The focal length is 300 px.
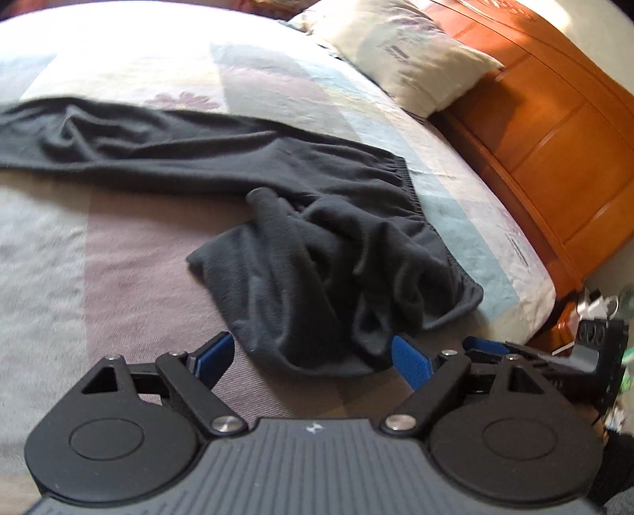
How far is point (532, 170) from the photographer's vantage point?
64.1 cm

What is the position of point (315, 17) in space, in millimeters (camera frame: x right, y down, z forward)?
(10, -1261, 1086)

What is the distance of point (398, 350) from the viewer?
135 mm

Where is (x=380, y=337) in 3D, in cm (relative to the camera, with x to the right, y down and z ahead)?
(5.6, 5.9, 23.8)

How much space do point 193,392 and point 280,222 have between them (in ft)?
0.521

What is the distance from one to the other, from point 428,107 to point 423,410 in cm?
93.0

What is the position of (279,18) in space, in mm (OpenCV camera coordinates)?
(-214, -1551, 1333)

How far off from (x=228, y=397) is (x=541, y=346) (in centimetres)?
68.0

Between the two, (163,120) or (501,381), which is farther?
(163,120)

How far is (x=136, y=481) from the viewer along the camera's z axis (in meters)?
0.037

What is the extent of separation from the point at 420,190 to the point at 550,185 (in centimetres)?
50.1

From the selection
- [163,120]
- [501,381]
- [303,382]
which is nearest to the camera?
[501,381]

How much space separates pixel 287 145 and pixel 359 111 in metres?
0.317

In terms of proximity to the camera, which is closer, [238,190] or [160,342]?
[160,342]

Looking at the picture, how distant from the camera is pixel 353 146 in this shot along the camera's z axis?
0.434 metres

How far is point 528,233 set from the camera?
666 millimetres

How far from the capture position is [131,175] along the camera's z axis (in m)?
0.222

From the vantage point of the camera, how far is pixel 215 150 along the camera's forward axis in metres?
0.304

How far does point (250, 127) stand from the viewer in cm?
36.0

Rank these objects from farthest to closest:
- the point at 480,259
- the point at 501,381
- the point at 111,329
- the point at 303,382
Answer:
the point at 480,259 → the point at 303,382 → the point at 111,329 → the point at 501,381

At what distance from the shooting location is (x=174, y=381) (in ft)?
0.253

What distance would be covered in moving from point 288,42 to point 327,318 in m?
1.014

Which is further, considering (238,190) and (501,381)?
(238,190)
